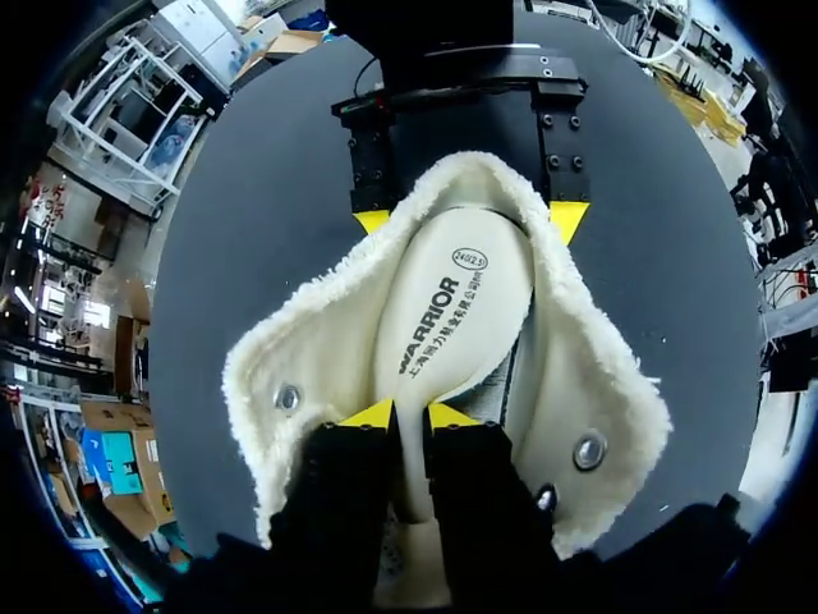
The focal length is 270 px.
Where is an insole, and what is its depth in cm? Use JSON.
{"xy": [455, 310], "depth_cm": 10.6}
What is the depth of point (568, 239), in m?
0.108
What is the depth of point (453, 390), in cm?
9.8
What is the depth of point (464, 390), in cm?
9.7
